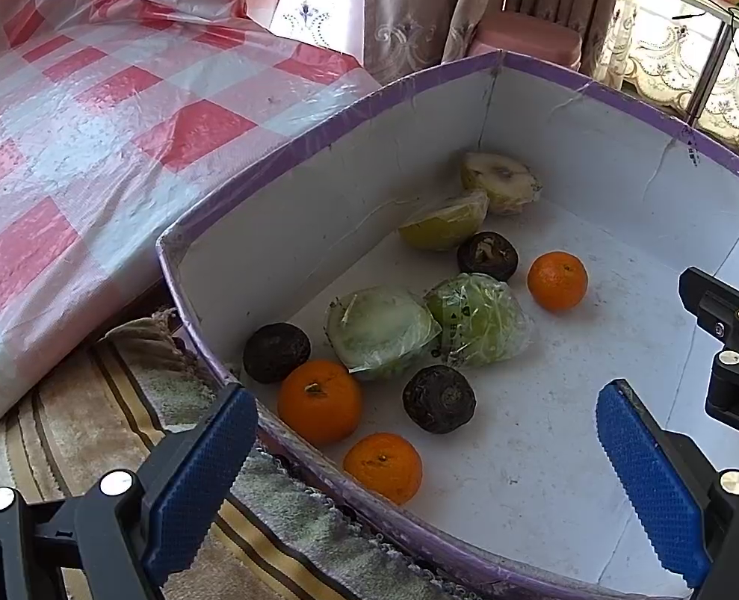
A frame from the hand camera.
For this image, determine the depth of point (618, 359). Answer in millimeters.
273 millimeters.

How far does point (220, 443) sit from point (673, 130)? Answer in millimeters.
348 millimeters.

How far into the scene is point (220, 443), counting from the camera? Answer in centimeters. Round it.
9 centimeters.

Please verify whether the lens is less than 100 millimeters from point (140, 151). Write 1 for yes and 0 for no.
0

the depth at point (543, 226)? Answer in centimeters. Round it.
35 centimeters.

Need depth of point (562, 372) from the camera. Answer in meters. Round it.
0.27 meters.

